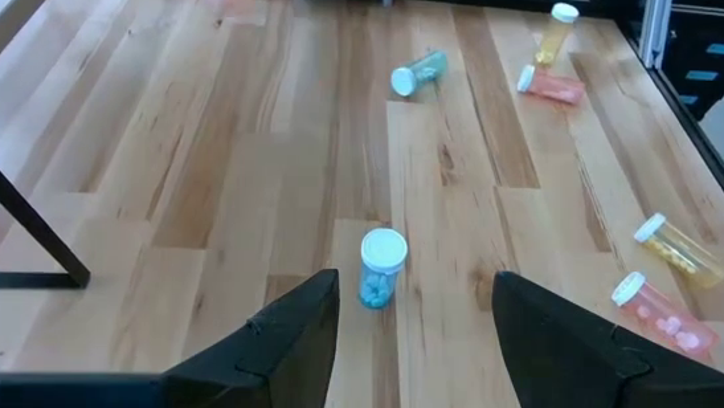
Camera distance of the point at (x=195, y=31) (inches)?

It's about 18.1 inches away.

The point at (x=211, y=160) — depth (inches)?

That's 13.8 inches.

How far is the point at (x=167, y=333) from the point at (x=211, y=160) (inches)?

About 5.6 inches, straight-line.

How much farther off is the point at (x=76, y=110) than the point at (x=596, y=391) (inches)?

12.3 inches.

